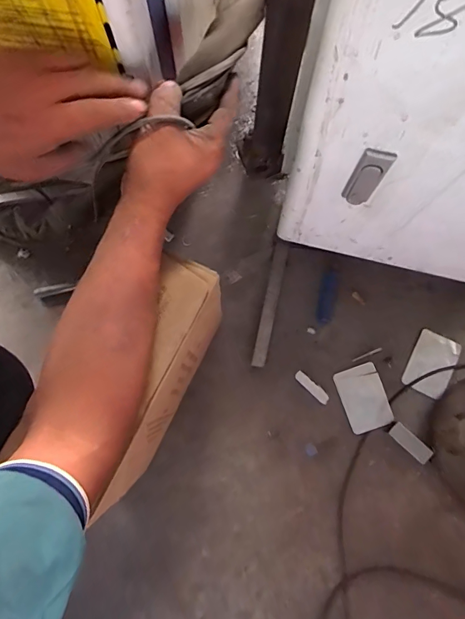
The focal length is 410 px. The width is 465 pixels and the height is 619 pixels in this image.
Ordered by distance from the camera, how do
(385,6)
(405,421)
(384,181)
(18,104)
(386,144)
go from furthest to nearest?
(405,421) → (384,181) → (386,144) → (18,104) → (385,6)

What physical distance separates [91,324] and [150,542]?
1.539 feet

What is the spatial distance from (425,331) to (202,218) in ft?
1.399

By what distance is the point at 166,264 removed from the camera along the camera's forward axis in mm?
413

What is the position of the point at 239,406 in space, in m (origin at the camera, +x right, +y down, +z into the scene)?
(0.011, 0.158, 0.660)

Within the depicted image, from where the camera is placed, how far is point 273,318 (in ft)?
2.164

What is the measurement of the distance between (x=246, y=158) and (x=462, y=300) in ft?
1.470

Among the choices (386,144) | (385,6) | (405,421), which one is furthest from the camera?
(405,421)

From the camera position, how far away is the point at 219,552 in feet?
2.065

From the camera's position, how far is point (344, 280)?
27.10 inches

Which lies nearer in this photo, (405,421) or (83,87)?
(83,87)

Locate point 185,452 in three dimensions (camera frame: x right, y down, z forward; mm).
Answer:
(-77, 235, 666)

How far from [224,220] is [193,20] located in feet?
1.031

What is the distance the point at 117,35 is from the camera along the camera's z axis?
13.44 inches

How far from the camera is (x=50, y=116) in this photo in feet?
1.048

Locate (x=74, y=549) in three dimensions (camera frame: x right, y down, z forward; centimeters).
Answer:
(-10.3, 15.6, 26.4)

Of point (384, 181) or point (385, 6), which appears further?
point (384, 181)

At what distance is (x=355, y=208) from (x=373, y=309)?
0.270m

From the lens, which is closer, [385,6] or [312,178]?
[385,6]

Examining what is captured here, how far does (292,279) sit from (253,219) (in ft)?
0.445

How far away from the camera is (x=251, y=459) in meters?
0.649

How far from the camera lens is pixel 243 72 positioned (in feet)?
2.578

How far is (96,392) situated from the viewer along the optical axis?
31.6 cm
